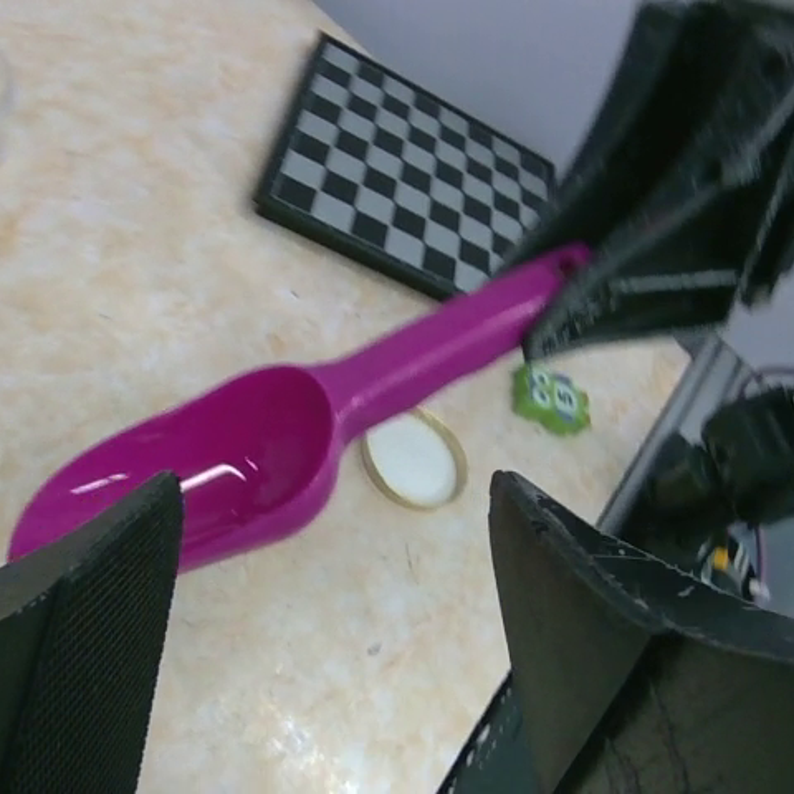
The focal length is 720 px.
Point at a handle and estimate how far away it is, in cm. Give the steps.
Pixel: (379, 381)
Opposite edges: (331, 404), (555, 293)
Size in pixels = √((555 − 331)² + (404 − 293)²) = 250 px
Physical size ≈ 8.7 cm
Distance = focal length × physical size ÷ size in pixels = 720 × 8.7 ÷ 250 = 25.1 cm
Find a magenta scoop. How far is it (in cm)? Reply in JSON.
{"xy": [248, 442], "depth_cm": 24.5}
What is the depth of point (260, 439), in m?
0.24
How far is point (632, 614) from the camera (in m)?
0.08
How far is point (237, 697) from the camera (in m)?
0.39
